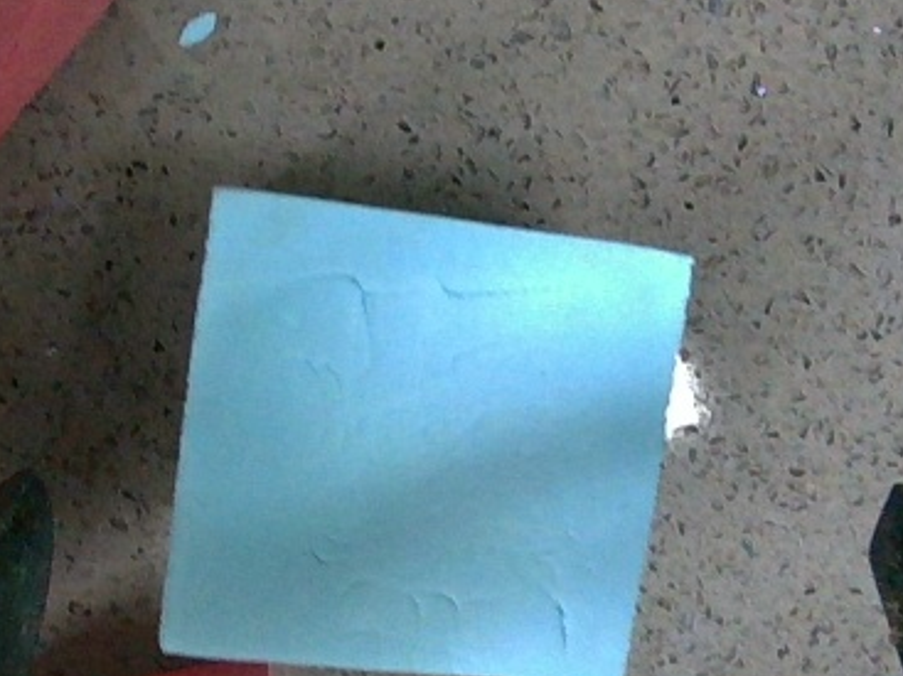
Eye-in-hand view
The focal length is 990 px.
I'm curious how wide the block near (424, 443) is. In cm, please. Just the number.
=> 5.9
